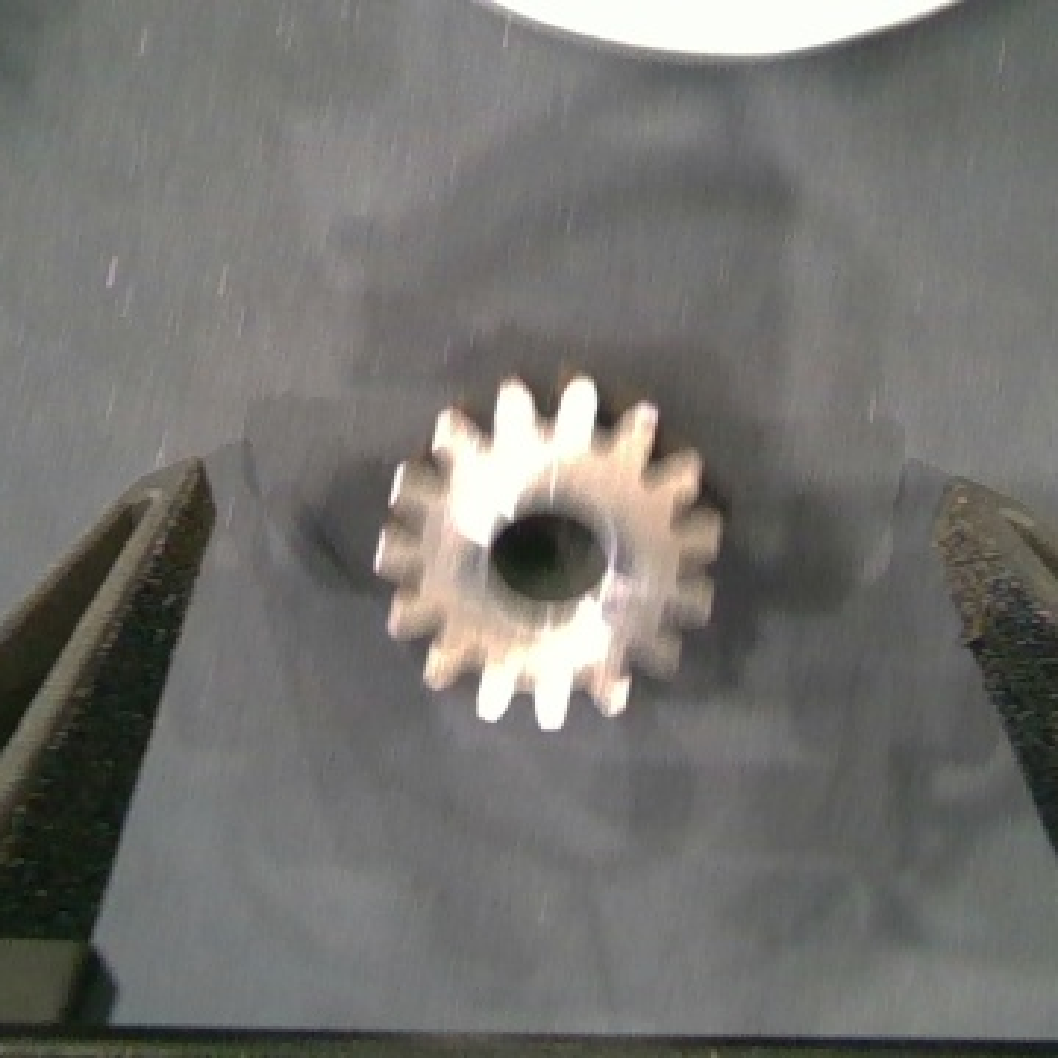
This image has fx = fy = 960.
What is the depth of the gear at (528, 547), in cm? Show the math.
True size: about 4.1 cm
Endpoints: (382, 529), (706, 570)
Size in the image = sqrt((706 - 382)^2 + (570 - 529)^2) = 327 px
Depth = focal length * true size / size in the image = 960 * 4.1 / 327 = 12.0 cm
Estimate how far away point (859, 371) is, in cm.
13.5
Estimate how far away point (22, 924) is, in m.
0.075
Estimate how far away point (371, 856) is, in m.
0.158
